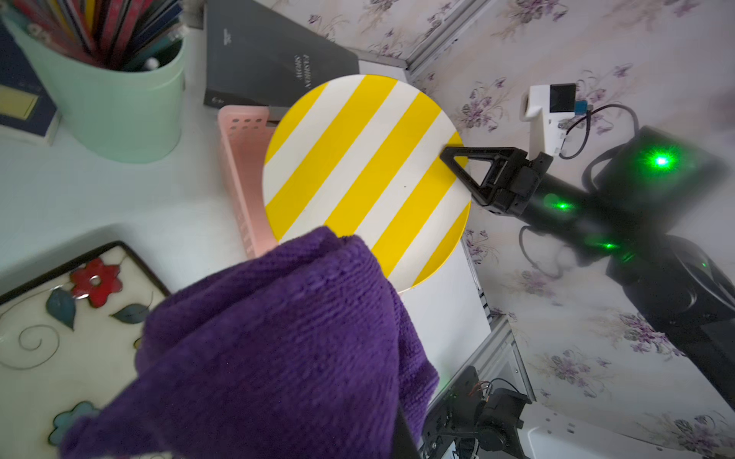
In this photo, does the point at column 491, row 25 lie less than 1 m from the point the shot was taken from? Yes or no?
Yes
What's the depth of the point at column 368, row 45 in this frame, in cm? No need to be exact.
About 64 cm
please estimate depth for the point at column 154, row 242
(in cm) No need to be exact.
About 31 cm
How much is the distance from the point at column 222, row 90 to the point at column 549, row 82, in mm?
About 650 mm
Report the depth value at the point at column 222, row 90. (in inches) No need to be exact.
About 14 in
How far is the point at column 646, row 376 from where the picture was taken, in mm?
About 556 mm
